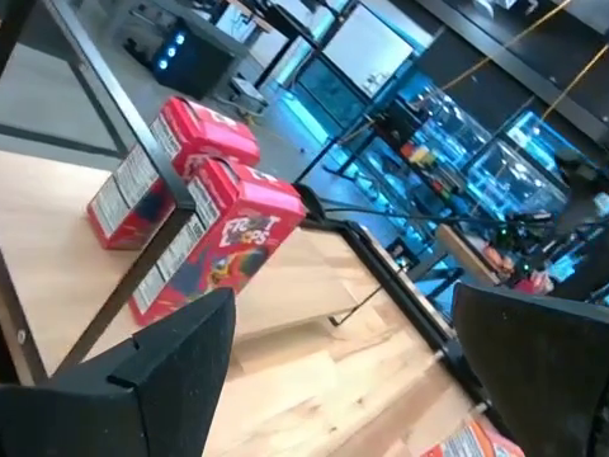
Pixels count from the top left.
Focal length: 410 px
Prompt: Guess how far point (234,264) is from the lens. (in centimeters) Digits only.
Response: 28

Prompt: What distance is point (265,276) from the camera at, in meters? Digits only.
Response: 0.42

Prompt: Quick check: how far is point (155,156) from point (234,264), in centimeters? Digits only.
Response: 12

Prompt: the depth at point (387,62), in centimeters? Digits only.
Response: 206

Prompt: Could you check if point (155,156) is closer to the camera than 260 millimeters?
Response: yes

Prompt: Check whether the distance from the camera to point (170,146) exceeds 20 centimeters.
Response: yes

